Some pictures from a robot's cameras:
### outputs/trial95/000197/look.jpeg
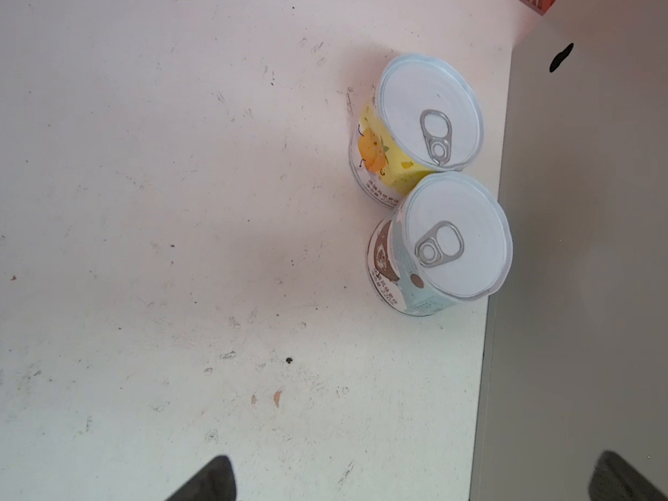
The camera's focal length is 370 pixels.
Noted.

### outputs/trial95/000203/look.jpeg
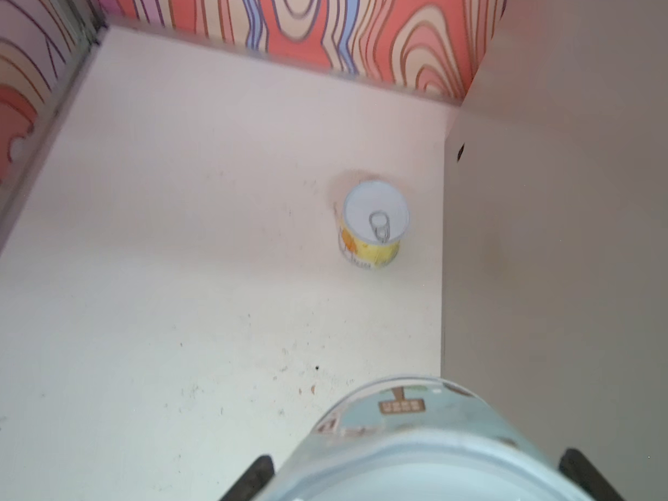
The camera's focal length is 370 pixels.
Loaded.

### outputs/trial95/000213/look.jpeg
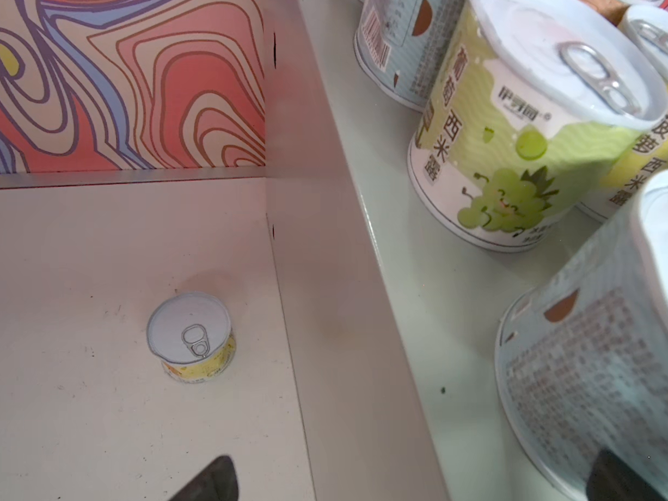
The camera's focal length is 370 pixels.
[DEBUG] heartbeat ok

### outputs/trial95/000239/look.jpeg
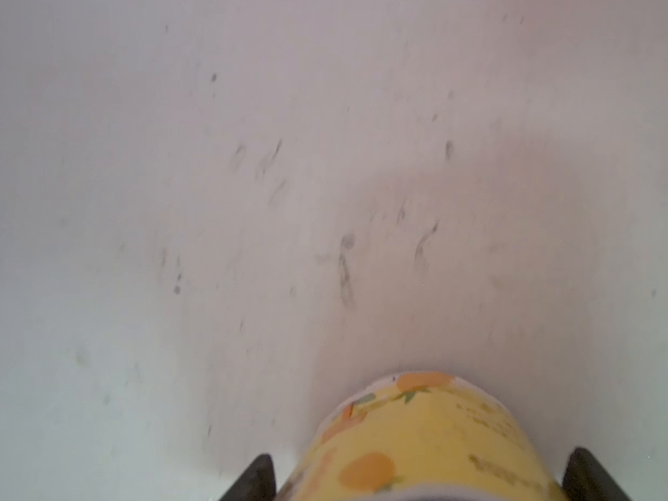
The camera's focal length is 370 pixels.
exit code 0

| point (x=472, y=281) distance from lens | 112 mm |
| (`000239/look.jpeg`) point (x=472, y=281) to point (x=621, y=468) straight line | 73 mm |
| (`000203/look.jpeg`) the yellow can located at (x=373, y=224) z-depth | 393 mm |
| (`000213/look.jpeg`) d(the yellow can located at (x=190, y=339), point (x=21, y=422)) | 161 mm |
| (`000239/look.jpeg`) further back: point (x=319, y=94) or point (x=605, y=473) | point (x=319, y=94) |
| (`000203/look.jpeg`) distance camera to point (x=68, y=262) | 426 mm |
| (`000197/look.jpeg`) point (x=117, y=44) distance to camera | 253 mm |
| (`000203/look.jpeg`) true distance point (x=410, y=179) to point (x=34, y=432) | 443 mm |
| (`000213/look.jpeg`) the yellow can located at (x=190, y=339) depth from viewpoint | 402 mm |
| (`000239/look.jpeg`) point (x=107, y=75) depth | 143 mm |
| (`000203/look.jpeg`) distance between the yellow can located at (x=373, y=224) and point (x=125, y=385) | 271 mm |
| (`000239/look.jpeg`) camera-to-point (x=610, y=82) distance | 110 mm |
